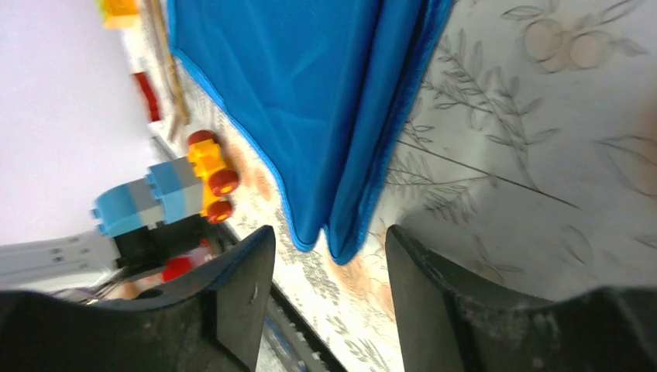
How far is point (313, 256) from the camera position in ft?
0.769

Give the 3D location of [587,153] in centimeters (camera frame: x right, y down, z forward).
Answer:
(6.1, -0.9, 7.9)

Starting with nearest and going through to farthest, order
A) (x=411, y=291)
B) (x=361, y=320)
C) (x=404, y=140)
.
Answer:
(x=411, y=291) < (x=404, y=140) < (x=361, y=320)

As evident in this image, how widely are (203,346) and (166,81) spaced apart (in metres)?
0.424

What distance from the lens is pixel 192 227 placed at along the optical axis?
0.509m

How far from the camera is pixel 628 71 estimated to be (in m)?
0.068

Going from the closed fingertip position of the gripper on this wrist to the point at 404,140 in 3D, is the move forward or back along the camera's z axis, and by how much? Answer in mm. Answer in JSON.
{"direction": "back", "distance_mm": 24}

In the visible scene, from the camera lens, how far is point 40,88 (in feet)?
1.893

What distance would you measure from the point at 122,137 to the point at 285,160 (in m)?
0.637

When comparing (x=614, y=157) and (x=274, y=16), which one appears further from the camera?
(x=274, y=16)

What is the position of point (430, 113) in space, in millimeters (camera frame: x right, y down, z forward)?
(33, -26, 112)

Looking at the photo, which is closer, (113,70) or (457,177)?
(457,177)

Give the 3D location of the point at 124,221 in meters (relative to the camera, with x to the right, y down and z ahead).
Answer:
(-0.180, 0.027, 0.288)

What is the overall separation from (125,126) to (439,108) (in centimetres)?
74.4

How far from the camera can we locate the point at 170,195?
0.291 meters

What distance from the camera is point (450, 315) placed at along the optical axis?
0.068 meters

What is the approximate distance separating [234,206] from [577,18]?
1.095 ft

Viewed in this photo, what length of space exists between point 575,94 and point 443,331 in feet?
0.203

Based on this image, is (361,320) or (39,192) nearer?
(361,320)

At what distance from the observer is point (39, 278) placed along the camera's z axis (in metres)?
0.349

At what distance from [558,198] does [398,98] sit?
5.8 cm

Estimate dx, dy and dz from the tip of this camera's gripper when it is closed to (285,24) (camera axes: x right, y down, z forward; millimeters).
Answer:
(-21, -97, 9)

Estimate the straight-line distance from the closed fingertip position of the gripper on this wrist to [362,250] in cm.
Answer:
3.6

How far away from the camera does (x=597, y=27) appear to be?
6.9 cm

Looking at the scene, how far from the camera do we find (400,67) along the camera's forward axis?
10.9 centimetres

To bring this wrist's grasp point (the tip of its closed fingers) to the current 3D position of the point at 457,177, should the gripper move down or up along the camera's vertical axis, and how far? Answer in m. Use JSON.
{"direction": "up", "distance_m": 0.022}

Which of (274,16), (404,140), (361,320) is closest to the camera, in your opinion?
(404,140)
